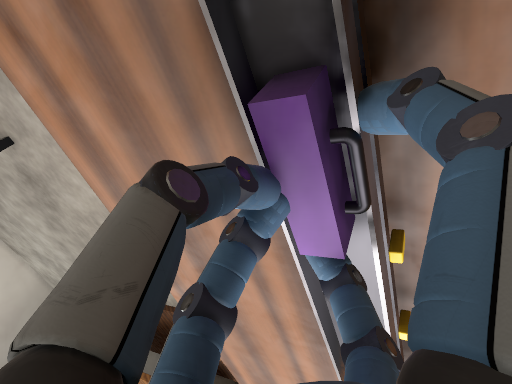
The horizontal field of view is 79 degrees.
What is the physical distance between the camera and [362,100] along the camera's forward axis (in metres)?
0.11

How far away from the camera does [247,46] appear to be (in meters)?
0.13

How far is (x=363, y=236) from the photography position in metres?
0.17

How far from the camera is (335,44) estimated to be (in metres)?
0.11

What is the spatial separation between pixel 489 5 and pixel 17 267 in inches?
167.26

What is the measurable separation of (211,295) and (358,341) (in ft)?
0.21

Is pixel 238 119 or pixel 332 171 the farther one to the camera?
pixel 238 119

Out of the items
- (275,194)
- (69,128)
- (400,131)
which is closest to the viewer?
(400,131)

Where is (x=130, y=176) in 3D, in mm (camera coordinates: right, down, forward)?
(-96, -12, 240)

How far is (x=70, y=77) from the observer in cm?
19.6

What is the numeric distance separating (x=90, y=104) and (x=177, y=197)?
16.7 cm

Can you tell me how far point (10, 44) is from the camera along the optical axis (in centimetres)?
19.9

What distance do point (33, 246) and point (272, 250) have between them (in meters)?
3.44

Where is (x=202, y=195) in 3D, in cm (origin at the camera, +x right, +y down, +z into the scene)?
(-1.5, 0.1, 8.5)

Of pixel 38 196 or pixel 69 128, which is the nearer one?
pixel 69 128

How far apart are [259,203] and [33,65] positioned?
188 mm

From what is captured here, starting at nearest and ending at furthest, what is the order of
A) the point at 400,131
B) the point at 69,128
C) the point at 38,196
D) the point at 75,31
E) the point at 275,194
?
the point at 400,131 → the point at 275,194 → the point at 75,31 → the point at 69,128 → the point at 38,196

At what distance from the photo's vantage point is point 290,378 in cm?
37.9

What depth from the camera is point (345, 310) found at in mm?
136

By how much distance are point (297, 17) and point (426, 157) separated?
8.1 cm

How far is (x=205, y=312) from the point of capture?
0.11 m

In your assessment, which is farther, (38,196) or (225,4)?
(38,196)

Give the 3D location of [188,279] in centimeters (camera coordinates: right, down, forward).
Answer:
(-6.8, 8.8, 31.6)
